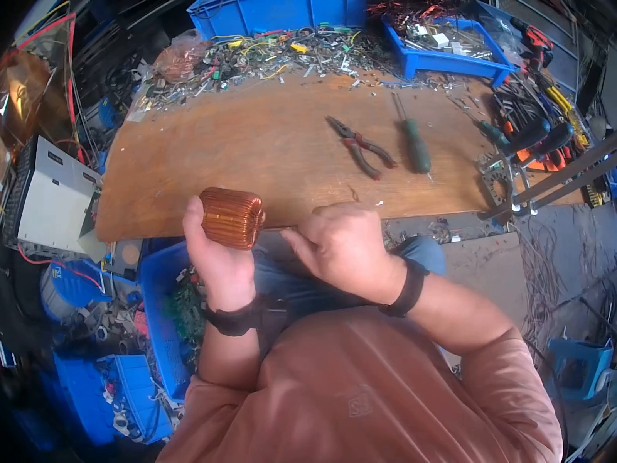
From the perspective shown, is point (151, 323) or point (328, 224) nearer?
point (328, 224)

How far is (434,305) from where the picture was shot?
22.4 centimetres

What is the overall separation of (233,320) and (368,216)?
0.190 metres

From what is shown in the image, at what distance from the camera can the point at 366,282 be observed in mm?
225

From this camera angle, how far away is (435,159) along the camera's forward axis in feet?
1.234

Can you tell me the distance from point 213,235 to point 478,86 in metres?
0.654

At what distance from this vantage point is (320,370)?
24.4 centimetres

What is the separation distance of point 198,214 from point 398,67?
52.1 cm

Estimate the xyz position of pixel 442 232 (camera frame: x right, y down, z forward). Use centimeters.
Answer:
(64.3, 0.6, 102.1)

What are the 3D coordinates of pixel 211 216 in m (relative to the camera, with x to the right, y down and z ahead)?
(-0.099, -0.014, 0.229)

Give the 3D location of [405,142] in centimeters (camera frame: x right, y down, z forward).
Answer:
(17.5, -16.1, 38.4)

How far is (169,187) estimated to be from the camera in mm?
443

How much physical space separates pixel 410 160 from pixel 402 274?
0.238 meters

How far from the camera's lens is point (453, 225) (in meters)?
1.015

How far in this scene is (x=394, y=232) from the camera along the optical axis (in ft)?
3.558

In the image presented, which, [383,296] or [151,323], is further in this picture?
[151,323]

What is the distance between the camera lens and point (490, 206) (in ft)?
1.113

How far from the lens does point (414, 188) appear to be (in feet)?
1.221

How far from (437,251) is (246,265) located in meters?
0.518

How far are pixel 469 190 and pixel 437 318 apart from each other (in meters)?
0.268
